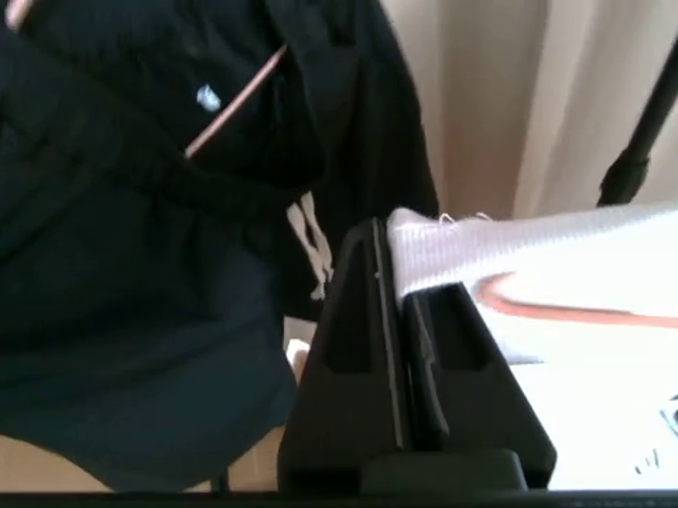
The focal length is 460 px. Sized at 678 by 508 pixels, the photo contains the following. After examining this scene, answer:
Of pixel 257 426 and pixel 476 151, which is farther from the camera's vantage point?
pixel 476 151

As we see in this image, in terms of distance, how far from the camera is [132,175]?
0.856 feet

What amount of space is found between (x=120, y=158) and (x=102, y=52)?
6.6 centimetres

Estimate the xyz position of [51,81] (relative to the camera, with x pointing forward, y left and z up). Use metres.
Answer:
(0.218, 0.137, 0.083)

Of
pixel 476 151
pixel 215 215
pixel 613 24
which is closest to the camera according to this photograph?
pixel 215 215

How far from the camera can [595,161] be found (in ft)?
2.475

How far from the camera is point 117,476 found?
0.382 metres

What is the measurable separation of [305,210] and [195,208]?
0.089 metres

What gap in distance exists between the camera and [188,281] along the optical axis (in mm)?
319

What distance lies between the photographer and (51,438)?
0.319 meters

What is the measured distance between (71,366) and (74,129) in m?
0.156

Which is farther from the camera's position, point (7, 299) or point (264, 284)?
point (264, 284)

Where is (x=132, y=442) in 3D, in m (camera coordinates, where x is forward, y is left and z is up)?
(0.371, 0.168, -0.153)

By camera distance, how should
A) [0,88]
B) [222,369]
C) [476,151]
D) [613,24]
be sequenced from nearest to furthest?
[0,88] → [222,369] → [613,24] → [476,151]

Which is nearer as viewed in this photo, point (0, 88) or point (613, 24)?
point (0, 88)

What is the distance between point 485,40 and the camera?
1.877 feet

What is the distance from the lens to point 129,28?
0.269m

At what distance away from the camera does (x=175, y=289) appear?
316 mm

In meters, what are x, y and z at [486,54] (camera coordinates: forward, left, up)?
(0.589, -0.196, 0.265)

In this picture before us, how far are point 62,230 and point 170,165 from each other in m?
0.068

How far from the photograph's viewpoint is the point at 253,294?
0.380m

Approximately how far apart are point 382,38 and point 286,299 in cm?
26.5

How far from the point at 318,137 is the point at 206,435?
11.84 inches
